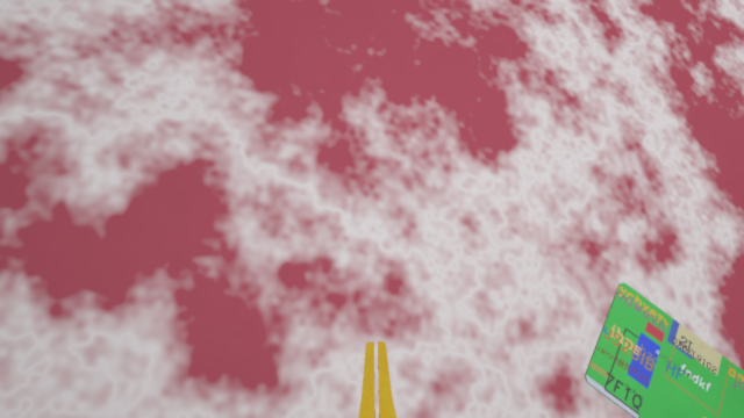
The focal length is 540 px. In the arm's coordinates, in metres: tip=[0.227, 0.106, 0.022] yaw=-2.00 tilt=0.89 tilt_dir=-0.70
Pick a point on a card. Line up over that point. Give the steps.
Card: at (660, 365)
Going straight down, the gripper lands at: (320, 372)
Gap right in the picture ≈ 0.156 m
Gap up in the picture ≈ 0.004 m
Picture right, in the arm's axes = (cos(yaw), sin(yaw)) = (cos(-2.00), sin(-2.00)) = (-0.416, -0.909)
Picture up, in the arm's axes = (-sin(yaw), cos(yaw)) = (0.909, -0.416)
Move = gap right × picture right + gap up × picture up = 0.156 × (-0.416, -0.909) + 0.004 × (0.909, -0.416) = (-0.061, -0.143) m
Target = tip + move = (0.227, 0.106) + (-0.061, -0.143) = (0.166, -0.037) m
Length of the move = √((-0.061)² + (-0.143)²) = 0.155 m
Lined up to begin with (within 0.02 m)? 0.155 ≥ 0.02, so no
